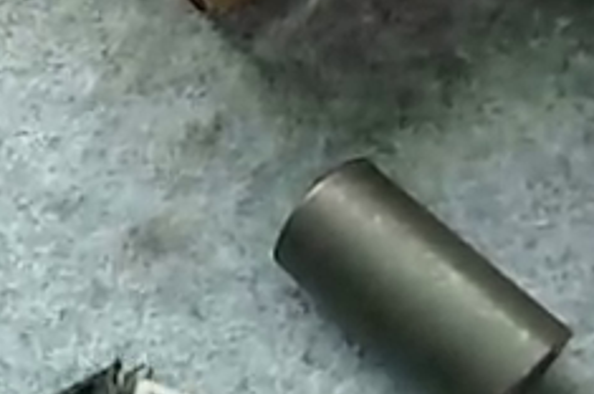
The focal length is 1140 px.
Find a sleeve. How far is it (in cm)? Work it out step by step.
Pixel: (428, 289)
Edge pixels: (302, 197), (529, 390)
Apparent size = sqrt((529 - 302)^2 + (390 - 197)^2) = 298 px
Real size: about 3.5 cm
Distance from the camera = focal length * real size / apparent size = 1140 * 3.5 / 298 = 13.4 cm
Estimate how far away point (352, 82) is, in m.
0.159
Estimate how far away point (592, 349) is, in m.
0.142
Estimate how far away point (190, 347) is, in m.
0.156
